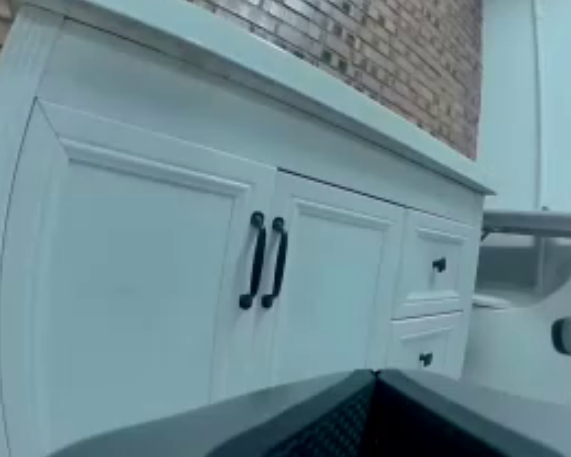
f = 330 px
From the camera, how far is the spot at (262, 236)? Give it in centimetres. 44.3 centimetres
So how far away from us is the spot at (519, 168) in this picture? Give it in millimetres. 1511 millimetres
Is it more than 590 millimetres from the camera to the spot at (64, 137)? no
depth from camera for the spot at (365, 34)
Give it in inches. 44.0 inches
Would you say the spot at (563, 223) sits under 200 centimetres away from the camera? yes
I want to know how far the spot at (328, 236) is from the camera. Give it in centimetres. 51.7 centimetres
